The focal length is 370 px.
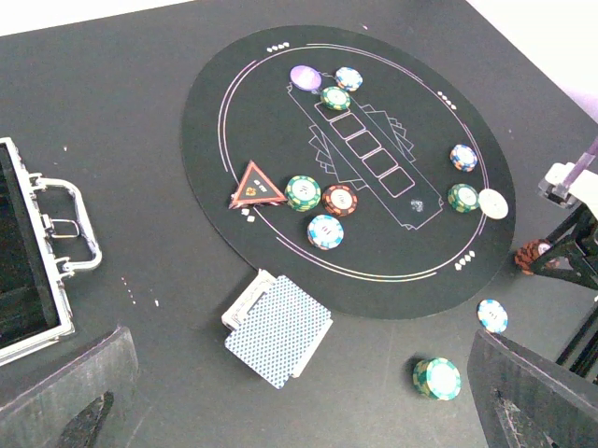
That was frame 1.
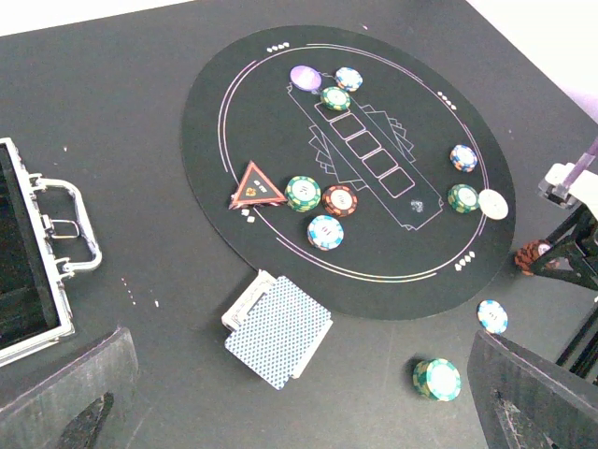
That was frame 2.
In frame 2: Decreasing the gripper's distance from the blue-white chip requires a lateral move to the right.
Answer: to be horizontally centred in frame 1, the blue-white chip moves left.
